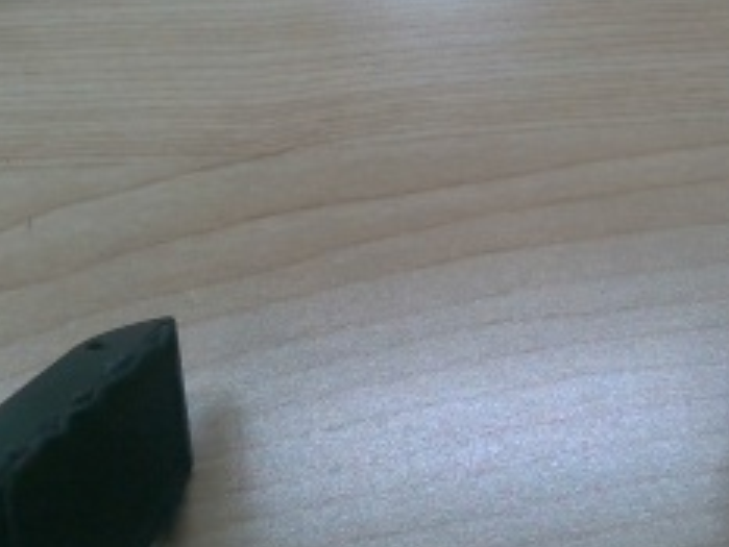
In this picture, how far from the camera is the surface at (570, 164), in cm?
12.3
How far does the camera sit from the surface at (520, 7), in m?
0.145
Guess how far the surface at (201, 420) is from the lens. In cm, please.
10.5
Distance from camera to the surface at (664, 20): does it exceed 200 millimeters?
No
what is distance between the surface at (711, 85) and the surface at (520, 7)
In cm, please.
4.3
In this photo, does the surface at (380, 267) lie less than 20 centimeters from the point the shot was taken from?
Yes
